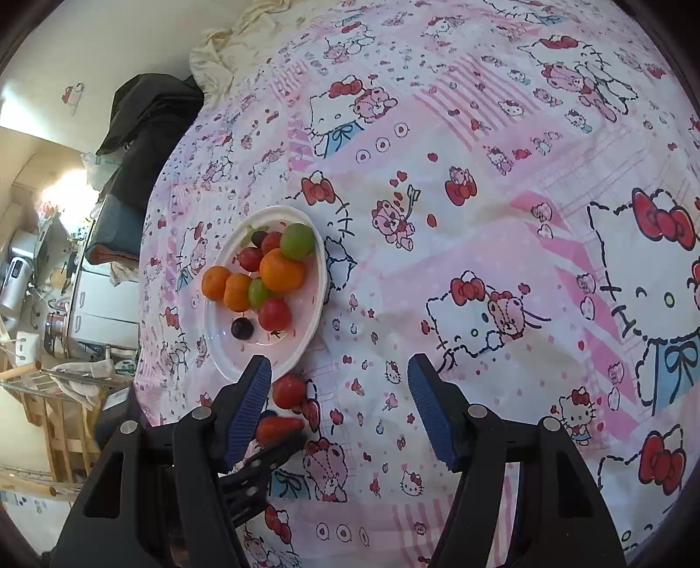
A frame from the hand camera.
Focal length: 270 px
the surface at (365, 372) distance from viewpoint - 20.0 centimeters.
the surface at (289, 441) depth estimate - 18.8 centimeters.
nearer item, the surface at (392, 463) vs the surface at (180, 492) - The surface at (180, 492).
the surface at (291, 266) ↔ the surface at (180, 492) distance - 21.7 centimeters.
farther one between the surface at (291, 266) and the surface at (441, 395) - The surface at (291, 266).
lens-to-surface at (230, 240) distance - 32.4 centimeters.
